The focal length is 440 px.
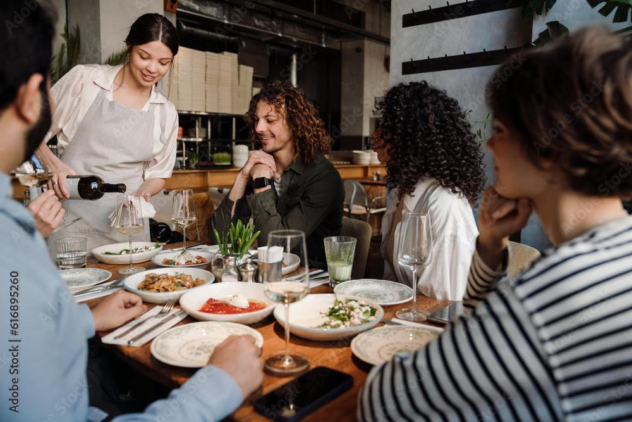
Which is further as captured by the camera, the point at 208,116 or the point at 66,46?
the point at 208,116

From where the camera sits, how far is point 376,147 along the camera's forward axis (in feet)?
6.75

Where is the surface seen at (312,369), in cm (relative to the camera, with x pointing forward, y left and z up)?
(90, 1, -32)

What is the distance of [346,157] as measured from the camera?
798cm

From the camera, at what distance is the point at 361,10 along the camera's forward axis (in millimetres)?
8711

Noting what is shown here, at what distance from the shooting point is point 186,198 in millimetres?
1821

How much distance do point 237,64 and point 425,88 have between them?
610cm

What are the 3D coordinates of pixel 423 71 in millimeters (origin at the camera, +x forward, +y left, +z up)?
(3430, -832, 1079)

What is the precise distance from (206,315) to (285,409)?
17.3 inches

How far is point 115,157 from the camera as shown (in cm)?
229

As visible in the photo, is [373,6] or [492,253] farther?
[373,6]

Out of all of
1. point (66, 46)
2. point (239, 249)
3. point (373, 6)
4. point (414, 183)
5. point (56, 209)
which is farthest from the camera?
point (373, 6)

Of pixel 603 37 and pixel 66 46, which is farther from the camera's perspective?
pixel 66 46

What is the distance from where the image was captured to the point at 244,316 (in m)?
1.14

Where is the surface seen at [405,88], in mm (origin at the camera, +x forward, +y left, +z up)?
(1920, -387, 527)

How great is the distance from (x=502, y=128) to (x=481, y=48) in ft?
8.85

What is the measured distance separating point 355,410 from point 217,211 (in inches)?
63.7

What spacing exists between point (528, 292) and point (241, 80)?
742 cm

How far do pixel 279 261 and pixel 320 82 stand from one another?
9178 mm

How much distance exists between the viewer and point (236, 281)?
1478mm

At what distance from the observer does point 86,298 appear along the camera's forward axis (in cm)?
136

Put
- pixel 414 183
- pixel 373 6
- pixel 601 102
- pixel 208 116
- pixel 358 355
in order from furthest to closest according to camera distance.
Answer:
1. pixel 373 6
2. pixel 208 116
3. pixel 414 183
4. pixel 358 355
5. pixel 601 102

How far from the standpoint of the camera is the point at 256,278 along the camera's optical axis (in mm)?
1539
